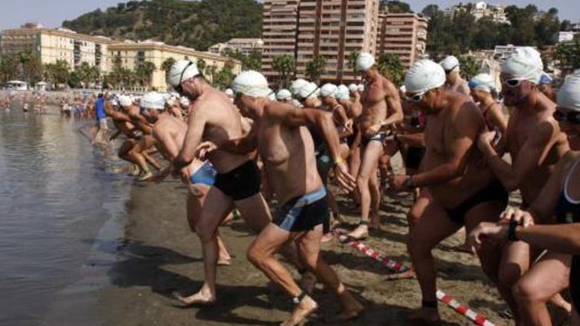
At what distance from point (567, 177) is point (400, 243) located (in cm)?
468

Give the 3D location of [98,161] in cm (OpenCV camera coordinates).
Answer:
(-588, -6, 1590)

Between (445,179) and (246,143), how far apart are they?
1.76 metres

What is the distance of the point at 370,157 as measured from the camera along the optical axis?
7.39 m

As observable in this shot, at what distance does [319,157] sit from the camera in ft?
24.2

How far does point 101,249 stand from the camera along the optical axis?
6.94 m

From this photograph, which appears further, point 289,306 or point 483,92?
point 483,92

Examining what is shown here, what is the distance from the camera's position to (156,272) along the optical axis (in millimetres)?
6029

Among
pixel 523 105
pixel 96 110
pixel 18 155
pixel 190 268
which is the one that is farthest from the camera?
pixel 96 110

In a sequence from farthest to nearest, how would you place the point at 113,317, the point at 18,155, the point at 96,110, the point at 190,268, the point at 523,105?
the point at 96,110 → the point at 18,155 → the point at 190,268 → the point at 113,317 → the point at 523,105

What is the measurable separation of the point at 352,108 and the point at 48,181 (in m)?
7.27

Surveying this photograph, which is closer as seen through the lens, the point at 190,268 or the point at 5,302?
the point at 5,302

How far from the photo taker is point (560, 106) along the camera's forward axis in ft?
7.65

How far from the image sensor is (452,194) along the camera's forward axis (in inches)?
167

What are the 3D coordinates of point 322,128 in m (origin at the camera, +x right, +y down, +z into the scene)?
(0.25, -0.26, 3.92)

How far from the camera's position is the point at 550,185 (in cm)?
286

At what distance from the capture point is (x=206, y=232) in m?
4.99

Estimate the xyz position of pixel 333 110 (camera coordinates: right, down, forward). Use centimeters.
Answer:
(71, -86, 854)

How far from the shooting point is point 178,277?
5.87 metres

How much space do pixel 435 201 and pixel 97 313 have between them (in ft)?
10.7

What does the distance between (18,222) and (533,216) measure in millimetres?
7790

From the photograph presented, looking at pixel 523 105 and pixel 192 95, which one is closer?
pixel 523 105

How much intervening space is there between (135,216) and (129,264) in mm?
2561
